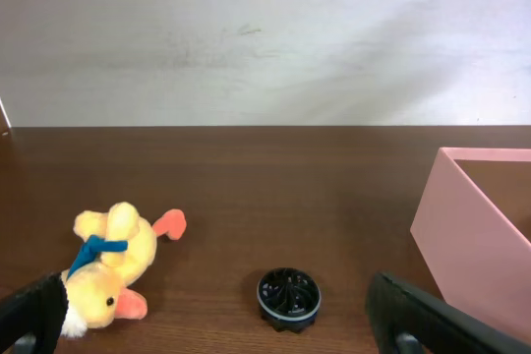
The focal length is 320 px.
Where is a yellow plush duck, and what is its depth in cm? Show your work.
Position in the image: (117, 234)
Endpoints: (106, 324), (134, 207)
Size in pixels = sqrt((134 - 106)^2 + (324 - 207)^2) = 120 px
Real size: about 9.7 cm
Depth = focal length * real size / size in pixels = 320 * 9.7 / 120 = 25.9 cm
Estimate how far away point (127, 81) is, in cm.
60.8
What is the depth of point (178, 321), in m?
0.27
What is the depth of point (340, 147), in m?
0.53
